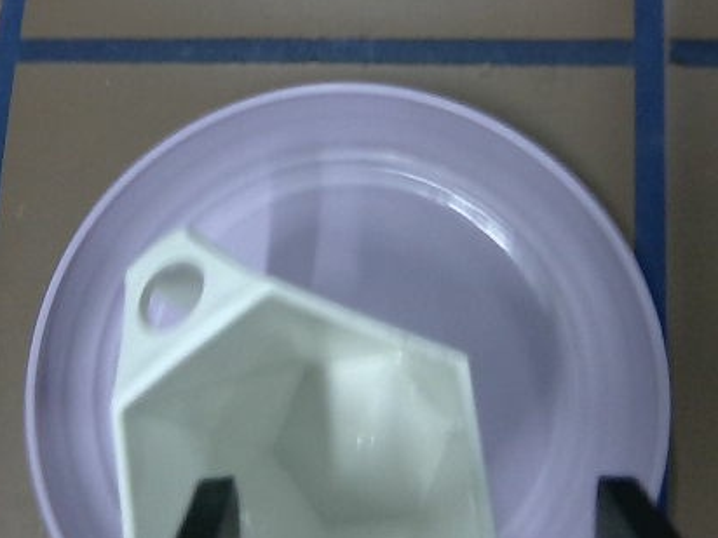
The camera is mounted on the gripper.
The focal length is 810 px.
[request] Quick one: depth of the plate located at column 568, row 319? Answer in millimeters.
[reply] 257 mm
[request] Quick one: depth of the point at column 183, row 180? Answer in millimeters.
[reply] 272 mm
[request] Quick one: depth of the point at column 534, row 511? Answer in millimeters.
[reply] 258 mm
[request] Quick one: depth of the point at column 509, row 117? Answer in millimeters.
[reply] 277 mm
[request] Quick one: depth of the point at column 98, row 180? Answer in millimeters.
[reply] 297 mm
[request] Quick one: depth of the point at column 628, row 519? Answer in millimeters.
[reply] 138 mm
